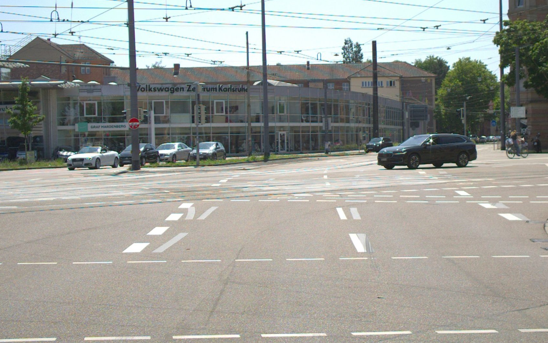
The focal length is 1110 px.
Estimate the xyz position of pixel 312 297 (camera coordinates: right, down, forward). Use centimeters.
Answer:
(39, 126, 1122)

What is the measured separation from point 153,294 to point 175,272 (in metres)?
2.10

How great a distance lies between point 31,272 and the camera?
13.5 meters

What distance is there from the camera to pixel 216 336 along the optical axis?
887 centimetres

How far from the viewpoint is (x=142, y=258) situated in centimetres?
1519

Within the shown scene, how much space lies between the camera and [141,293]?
1141 centimetres

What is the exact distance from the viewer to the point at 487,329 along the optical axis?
9.24 m

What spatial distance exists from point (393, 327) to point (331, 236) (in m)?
9.01

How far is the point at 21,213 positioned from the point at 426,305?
46.1 feet

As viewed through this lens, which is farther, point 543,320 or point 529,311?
point 529,311

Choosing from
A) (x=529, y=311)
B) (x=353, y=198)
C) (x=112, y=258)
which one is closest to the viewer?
(x=529, y=311)

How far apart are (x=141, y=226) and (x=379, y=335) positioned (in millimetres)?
11776

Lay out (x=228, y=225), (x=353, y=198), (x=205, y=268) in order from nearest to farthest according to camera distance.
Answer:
(x=205, y=268), (x=228, y=225), (x=353, y=198)

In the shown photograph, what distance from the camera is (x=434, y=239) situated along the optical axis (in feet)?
58.3

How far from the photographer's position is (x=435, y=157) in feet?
157

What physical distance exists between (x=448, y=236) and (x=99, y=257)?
6.14 meters

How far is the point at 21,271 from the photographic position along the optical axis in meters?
13.6

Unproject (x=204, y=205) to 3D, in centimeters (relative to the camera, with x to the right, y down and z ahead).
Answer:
(-156, 76, 2495)

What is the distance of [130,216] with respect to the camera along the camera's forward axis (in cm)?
2271

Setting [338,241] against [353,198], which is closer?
[338,241]

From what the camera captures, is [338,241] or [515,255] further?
[338,241]

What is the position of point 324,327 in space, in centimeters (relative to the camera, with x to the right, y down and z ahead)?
(43, 130, 931)

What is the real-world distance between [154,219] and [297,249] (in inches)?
245
